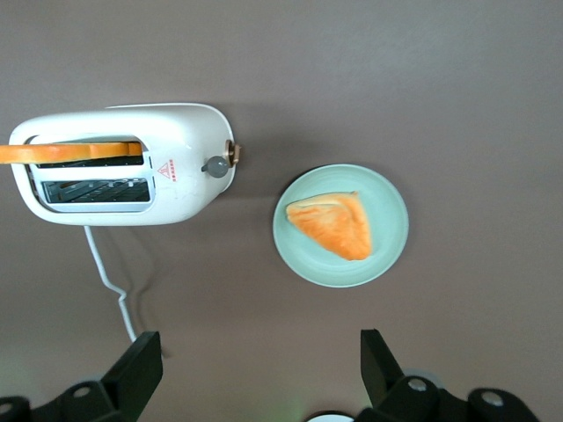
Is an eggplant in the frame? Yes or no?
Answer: No
